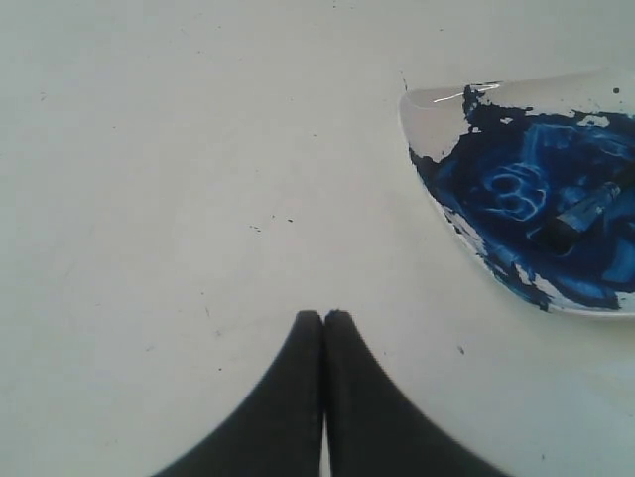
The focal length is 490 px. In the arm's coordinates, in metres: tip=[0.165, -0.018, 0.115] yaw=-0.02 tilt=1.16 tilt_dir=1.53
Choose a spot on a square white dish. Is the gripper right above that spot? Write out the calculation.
Square white dish: at (430, 105)
Spot straight below the gripper: below the image
Gap right in the image ≈ 0.102 m
Gap up in the image ≈ 0.300 m
Image right, in the arm's axes = (cos(yaw), sin(yaw)) = (cos(-0.02), sin(-0.02)) = (1.000, -0.020)
Image up, in the arm's axes = (-sin(yaw), cos(yaw)) = (0.020, 1.000)
Move = gap right × image right + gap up × image up = 0.102 × (1.000, -0.020) + 0.300 × (0.020, 1.000) = (0.108, 0.298) m
Target = tip + move = (0.165, -0.018) + (0.108, 0.298) = (0.273, 0.280) m
Length of the move = √(0.108² + 0.298²) = 0.317 m
Lined up (within 0.02 m)? 0.317 ≥ 0.02, so no
